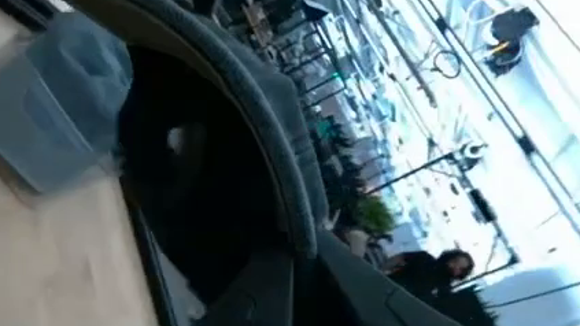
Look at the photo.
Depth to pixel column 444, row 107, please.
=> I'd say 5448 mm.
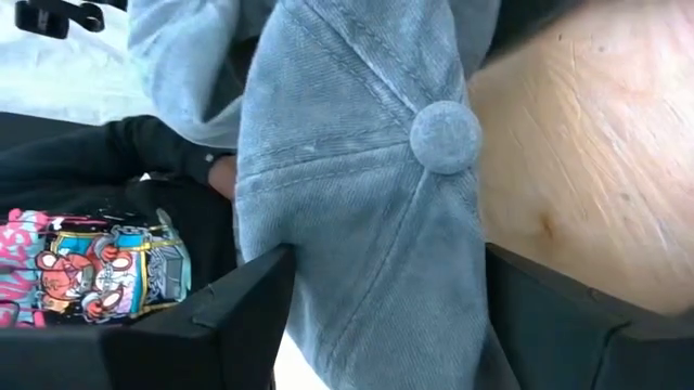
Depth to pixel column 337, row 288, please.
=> I'd say 102 mm.
